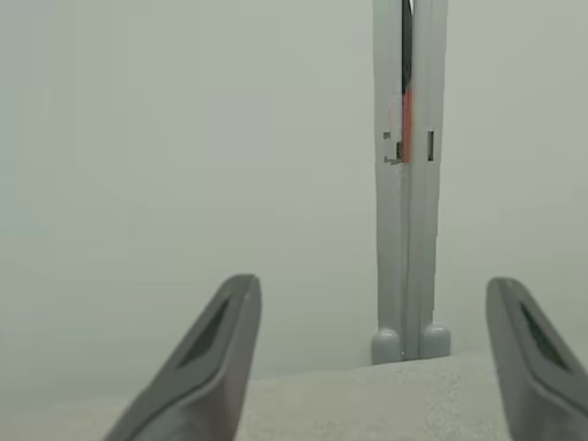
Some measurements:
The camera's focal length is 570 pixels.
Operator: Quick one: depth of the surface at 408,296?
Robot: 72.7 centimeters.
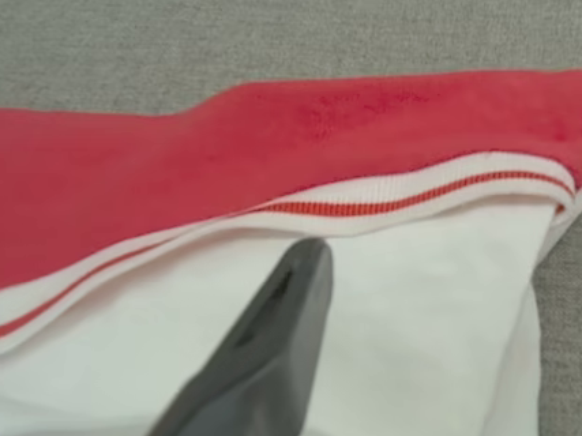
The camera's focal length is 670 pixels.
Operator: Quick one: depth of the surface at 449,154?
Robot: 15.1 centimeters.
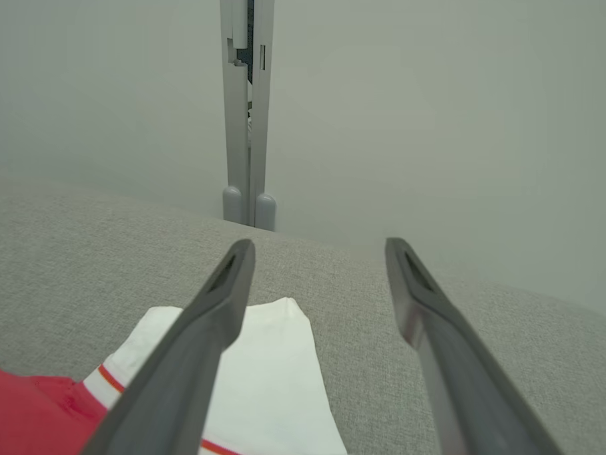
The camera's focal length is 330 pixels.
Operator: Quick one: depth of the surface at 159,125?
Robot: 61.4 centimeters.
